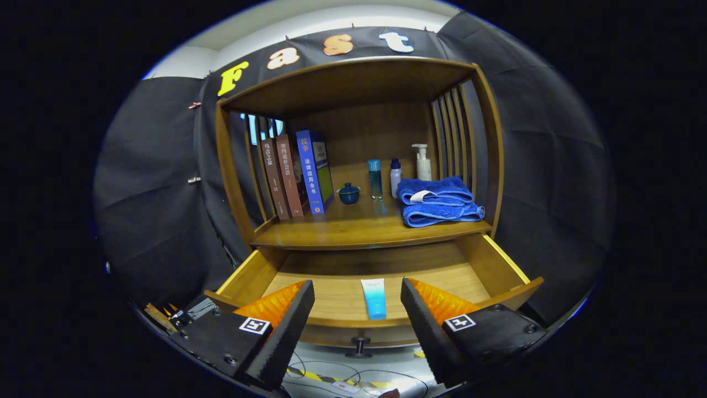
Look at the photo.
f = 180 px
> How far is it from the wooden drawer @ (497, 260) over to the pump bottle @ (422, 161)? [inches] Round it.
15 inches
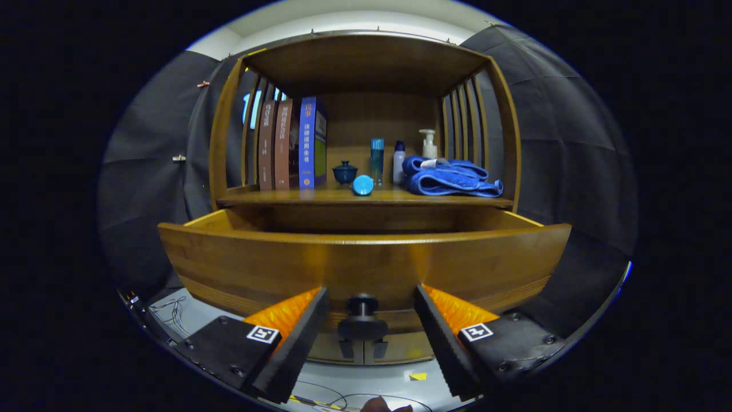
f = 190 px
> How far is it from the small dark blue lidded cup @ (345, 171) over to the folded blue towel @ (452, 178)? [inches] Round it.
11 inches
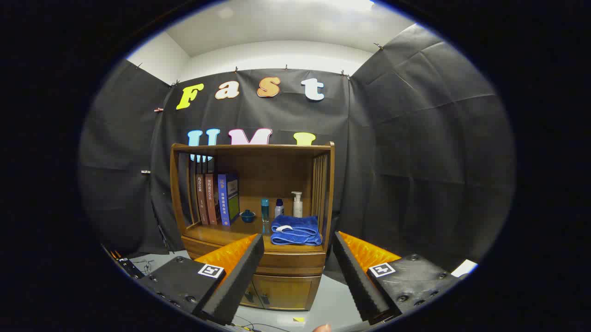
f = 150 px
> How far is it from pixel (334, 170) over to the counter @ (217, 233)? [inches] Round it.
38 inches
